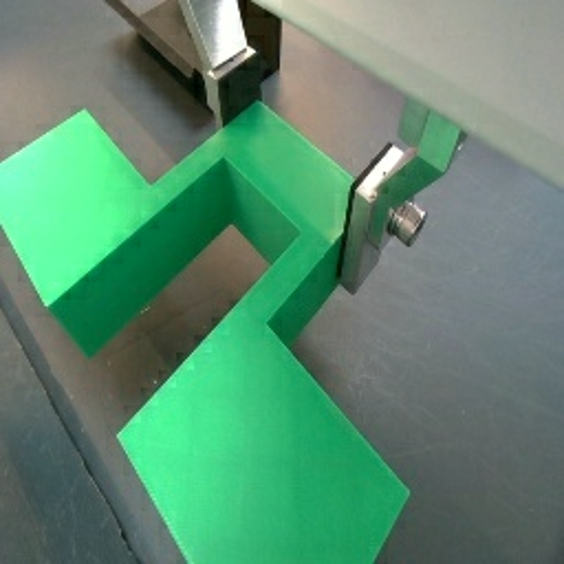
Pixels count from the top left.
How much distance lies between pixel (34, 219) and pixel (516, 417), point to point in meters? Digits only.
0.230
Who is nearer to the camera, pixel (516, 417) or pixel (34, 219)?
pixel (34, 219)
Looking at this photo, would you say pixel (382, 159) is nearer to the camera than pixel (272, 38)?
yes
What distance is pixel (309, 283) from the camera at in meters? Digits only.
0.127
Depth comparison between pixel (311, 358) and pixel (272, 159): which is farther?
pixel (311, 358)
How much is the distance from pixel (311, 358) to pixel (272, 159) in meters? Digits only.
0.081
